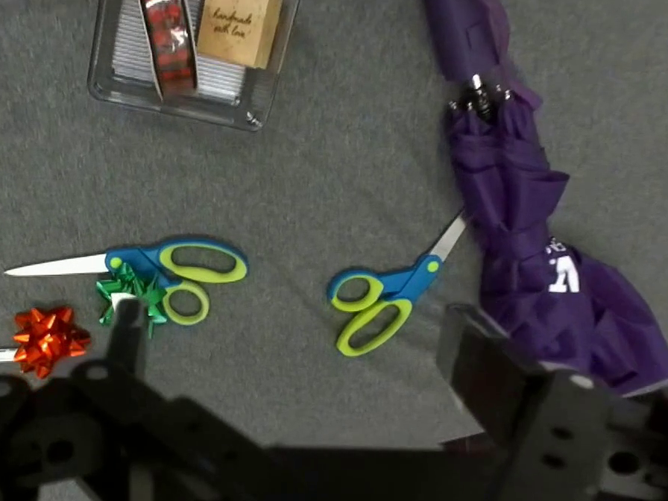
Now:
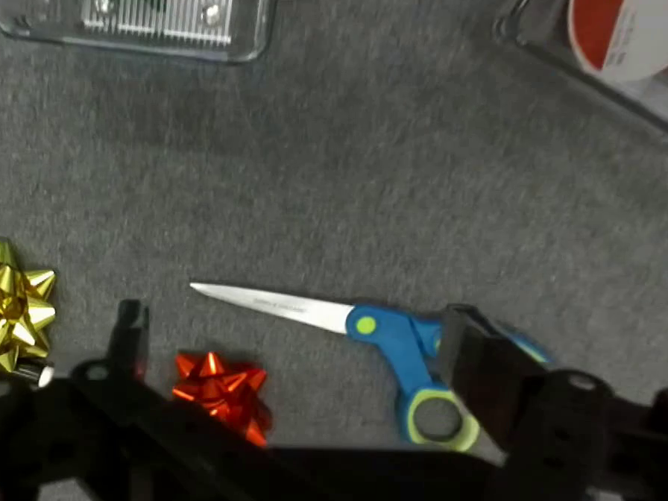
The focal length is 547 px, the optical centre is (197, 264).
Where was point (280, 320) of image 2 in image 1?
[68, 275]
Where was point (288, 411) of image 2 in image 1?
[98, 326]
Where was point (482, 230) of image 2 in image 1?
[162, 185]
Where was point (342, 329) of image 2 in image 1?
[105, 269]
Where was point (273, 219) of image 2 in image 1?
[38, 218]
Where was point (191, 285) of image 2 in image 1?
[6, 272]
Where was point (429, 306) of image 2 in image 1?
[152, 238]
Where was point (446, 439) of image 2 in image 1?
[193, 314]
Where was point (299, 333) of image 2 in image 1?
[84, 279]
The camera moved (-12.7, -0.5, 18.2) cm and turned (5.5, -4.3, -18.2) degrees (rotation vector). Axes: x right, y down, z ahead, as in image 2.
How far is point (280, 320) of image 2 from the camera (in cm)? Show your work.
Match in image 1: (68, 275)
Lens distortion: small
Corrected for the turn = (68, 275) rotated by (-5.5, 4.3, 18.2) degrees = (104, 292)
Parallax in x = 104 - 280 = -176 px
Pixels from centre = 104 - 197 = -93 px
Depth = (focal length * move right - pixels from centre * move ahead) / parallax = (547 * (-12.7) - (-93) * 18.2) / (-176) = (-6946.9 - (-1692.6)) / (-176) = -5254.3 / (-176) = 29.9 cm
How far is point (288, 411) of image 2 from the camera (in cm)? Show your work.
Match in image 1: (98, 326)
Lens distortion: small
Corrected for the turn = (98, 326) rotated by (-5.5, 4.3, 18.2) degrees = (116, 350)
Parallax in x = 116 - 288 = -172 px
Pixels from centre = 116 - 197 = -81 px
Depth = (focal length * move right - pixels from centre * move ahead) / parallax = (547 * (-12.7) - (-81) * 18.2) / (-172) = (-6946.9 - (-1474.2)) / (-172) = -5472.7 / (-172) = 31.8 cm
